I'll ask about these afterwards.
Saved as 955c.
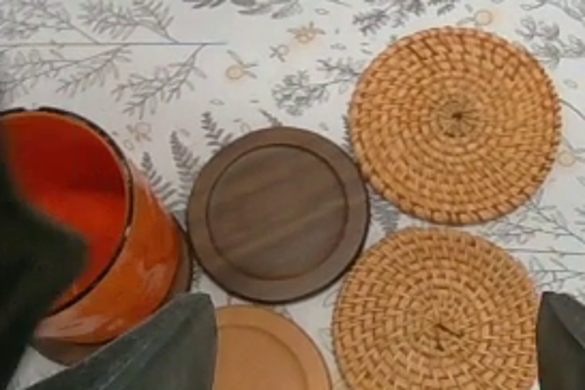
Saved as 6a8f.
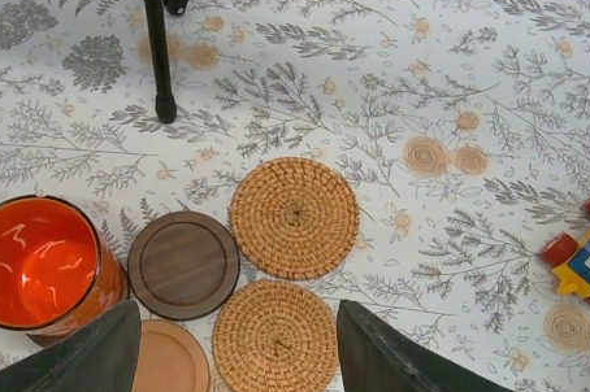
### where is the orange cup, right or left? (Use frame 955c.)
left

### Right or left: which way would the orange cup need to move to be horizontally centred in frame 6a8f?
right

